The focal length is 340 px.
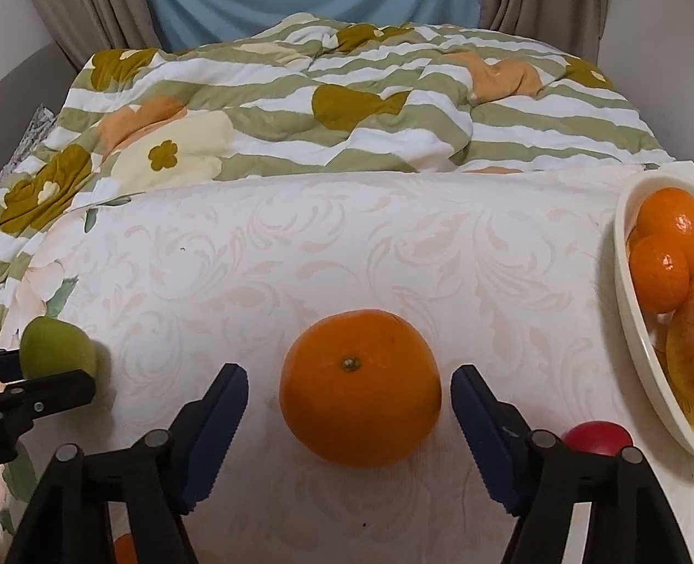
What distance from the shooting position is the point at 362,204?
196 mm

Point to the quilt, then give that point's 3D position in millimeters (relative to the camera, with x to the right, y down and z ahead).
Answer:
(347, 107), at (1, -299, 523)

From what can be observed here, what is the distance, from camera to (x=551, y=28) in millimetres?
810

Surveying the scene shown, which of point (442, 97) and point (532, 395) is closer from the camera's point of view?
point (532, 395)

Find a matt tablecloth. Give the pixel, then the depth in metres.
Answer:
(347, 249), 0.180 metres

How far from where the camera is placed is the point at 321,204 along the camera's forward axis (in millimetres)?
201

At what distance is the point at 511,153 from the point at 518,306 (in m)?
0.434

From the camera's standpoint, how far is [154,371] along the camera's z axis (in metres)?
0.155

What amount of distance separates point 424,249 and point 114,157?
0.731 m

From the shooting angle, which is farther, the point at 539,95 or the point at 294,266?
the point at 539,95

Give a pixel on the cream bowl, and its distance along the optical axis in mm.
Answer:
(627, 315), 112 mm

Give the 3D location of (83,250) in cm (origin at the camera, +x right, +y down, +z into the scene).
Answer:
(-21.9, -2.7, 21.6)

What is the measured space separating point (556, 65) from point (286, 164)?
0.748 m

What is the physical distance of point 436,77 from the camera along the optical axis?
520mm

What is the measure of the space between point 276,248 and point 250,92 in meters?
0.614

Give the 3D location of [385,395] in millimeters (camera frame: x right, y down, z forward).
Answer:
(12, 34, 97)

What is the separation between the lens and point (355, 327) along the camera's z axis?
0.366 feet

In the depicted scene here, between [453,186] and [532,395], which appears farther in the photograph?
[453,186]

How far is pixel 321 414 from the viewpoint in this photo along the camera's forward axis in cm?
9.9

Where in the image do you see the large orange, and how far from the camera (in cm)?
[361, 395], 9.8 cm

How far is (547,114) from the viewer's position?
54.0cm
